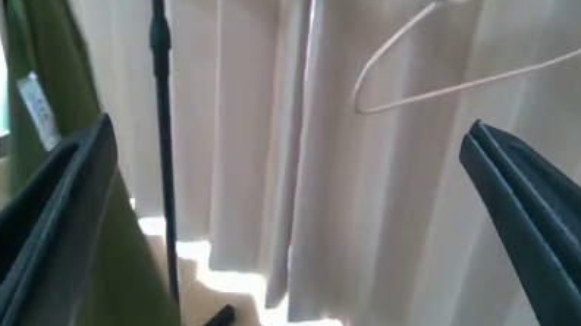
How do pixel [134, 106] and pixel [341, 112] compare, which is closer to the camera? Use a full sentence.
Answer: Of pixel [134, 106] and pixel [341, 112], the camera is closer to pixel [341, 112].
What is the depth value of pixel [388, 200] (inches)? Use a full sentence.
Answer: The z-distance from the camera to pixel [388, 200] is 36.4 inches.
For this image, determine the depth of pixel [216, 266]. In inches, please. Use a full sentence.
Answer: From the viewpoint of this photo, pixel [216, 266] is 49.9 inches away.
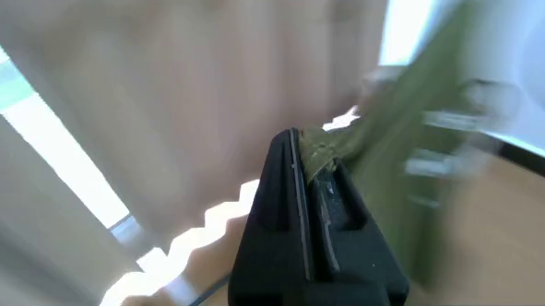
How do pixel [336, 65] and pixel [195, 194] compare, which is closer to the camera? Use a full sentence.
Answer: Of pixel [336, 65] and pixel [195, 194], the camera is closer to pixel [195, 194].
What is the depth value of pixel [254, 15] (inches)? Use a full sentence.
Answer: The z-distance from the camera to pixel [254, 15] is 32.3 inches.
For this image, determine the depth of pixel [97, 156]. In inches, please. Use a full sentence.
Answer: From the viewpoint of this photo, pixel [97, 156] is 28.7 inches away.
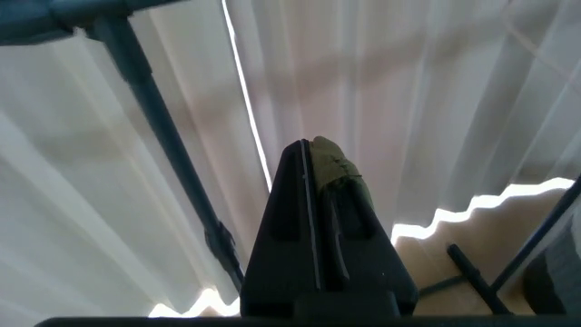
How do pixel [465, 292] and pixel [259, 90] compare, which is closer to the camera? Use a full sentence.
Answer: Of pixel [465, 292] and pixel [259, 90], the camera is closer to pixel [259, 90].
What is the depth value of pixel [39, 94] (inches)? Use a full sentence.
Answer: The z-distance from the camera to pixel [39, 94] is 19.2 inches.
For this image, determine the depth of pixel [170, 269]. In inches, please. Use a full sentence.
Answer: From the viewpoint of this photo, pixel [170, 269] is 35.3 inches away.
